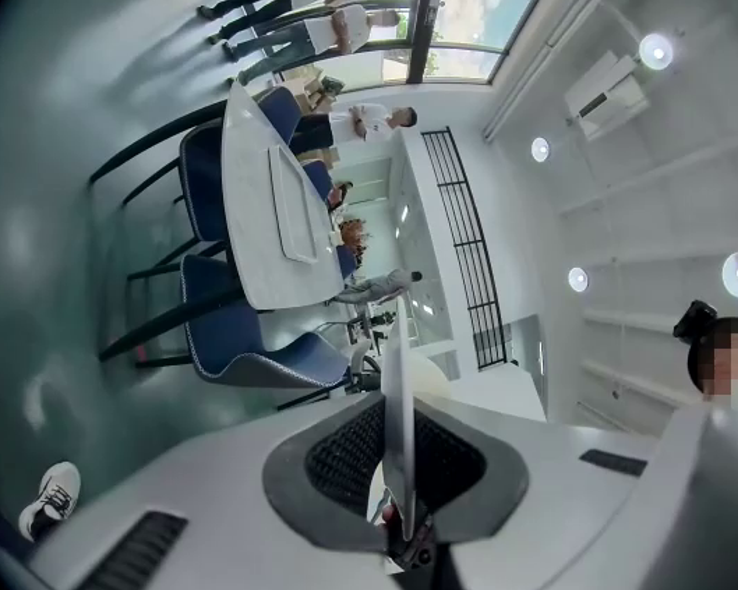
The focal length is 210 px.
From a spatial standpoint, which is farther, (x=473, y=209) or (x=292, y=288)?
(x=473, y=209)

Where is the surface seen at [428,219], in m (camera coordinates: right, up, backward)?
(1.328, 1.690, -4.413)

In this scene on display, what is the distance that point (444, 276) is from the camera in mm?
4416

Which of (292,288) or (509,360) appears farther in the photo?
(509,360)

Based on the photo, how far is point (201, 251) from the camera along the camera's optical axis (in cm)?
96.0

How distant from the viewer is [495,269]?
169.66 inches

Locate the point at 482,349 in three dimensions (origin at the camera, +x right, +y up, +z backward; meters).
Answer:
(2.620, -1.300, -4.455)

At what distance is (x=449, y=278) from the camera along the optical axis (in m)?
4.405

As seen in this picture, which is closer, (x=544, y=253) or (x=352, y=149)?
(x=544, y=253)

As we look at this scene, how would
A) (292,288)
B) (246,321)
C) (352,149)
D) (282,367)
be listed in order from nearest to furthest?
(282,367), (292,288), (246,321), (352,149)

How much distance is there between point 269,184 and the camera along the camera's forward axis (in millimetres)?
558

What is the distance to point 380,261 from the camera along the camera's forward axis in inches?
256.03

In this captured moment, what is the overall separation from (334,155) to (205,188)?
4943 mm

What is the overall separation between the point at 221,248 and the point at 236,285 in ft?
2.516

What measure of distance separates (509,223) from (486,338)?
9.135 feet

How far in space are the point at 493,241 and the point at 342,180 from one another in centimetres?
465.4

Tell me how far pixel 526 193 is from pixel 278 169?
5.733 m

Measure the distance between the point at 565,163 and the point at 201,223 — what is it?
5.583 meters

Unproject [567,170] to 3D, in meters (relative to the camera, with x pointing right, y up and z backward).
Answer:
(4.002, 2.540, -2.829)

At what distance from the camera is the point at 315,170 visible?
1.111 m

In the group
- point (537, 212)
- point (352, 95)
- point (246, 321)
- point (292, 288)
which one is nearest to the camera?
point (292, 288)

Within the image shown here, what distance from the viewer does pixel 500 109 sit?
10.905ft

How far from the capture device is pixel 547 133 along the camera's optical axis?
2812 mm
